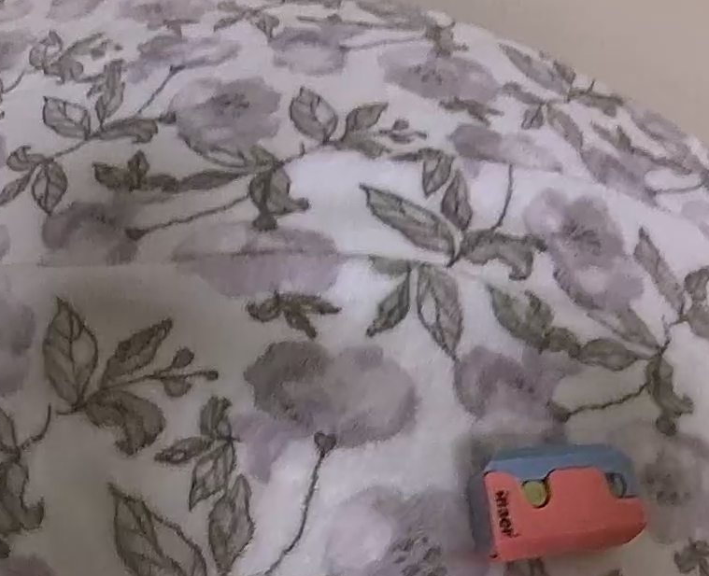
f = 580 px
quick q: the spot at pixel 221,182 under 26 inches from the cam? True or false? true
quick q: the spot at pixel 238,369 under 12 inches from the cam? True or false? true
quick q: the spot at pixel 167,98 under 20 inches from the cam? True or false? true
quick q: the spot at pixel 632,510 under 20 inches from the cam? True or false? true
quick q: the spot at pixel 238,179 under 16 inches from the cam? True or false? true
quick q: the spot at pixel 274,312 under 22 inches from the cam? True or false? true
